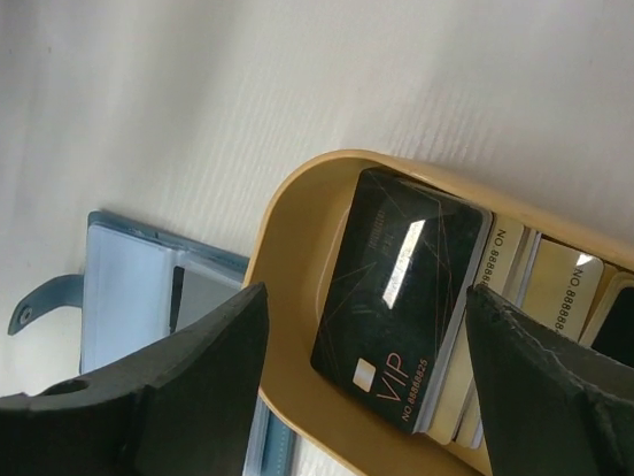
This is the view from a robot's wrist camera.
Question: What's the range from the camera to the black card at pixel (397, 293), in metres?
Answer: 0.176 metres

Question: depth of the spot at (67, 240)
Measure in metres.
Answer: 0.323 metres

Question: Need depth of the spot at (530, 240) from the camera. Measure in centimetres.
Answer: 15.1 centimetres

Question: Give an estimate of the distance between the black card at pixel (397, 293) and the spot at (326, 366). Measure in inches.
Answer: 1.8 inches

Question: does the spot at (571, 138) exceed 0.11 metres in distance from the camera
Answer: yes

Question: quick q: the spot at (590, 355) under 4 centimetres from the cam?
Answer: no

